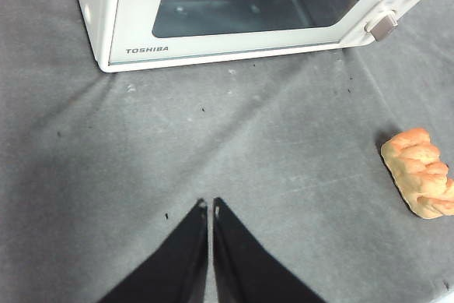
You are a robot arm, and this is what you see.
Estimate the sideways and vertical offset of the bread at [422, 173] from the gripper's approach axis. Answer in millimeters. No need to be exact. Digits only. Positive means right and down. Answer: (238, 120)
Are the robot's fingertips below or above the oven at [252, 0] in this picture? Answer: below
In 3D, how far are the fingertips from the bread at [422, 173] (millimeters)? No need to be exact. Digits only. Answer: 359
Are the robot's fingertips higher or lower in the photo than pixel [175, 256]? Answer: higher
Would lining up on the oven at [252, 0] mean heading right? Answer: yes
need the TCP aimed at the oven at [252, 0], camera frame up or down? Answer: up
